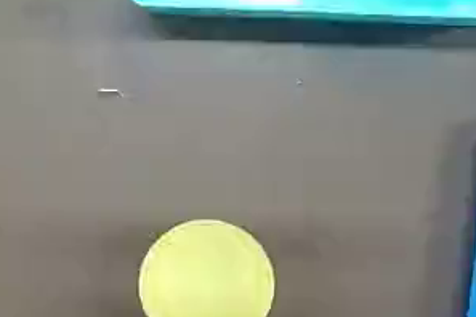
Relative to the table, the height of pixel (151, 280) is 4.0 cm.
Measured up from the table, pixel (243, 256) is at 4.2 cm.
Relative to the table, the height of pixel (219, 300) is 4.2 cm.
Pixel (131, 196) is 0.0 cm above the table.
